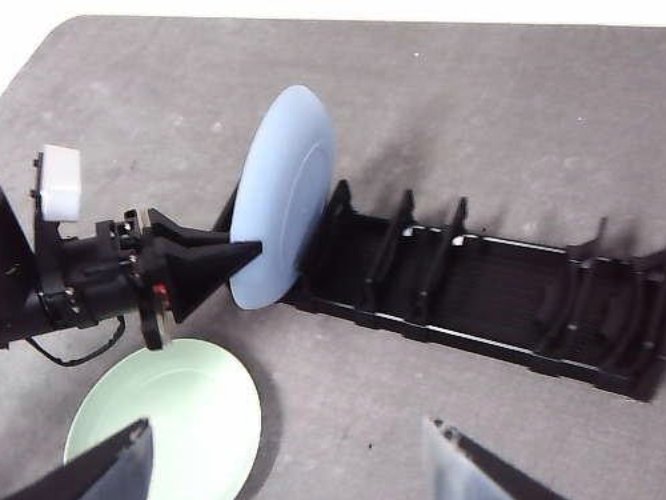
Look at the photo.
Q1. What is the remaining forward travel for the fingers to reach the rack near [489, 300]? (in mm)
A1. 398

Q2. pointing line of jaws within 28 mm of the blue plate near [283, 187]
Return a boolean.
A2. true

Q3. To get my fingers lined up with the rack, which way and how far do I move sideways? (in mm) Use signs: + is left.
A3. -173

Q4. I need the approach-axis distance from the fingertips to the blue plate. (in mm)
A4. 362

